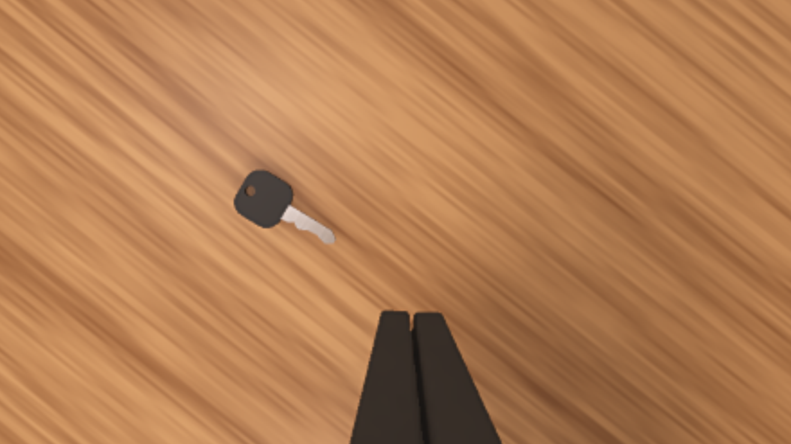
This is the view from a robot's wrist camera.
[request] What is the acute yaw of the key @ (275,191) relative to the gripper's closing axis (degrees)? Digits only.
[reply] 29
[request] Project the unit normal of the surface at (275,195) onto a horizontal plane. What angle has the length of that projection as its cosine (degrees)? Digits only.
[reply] 90
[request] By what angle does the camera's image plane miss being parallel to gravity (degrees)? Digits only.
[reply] 83
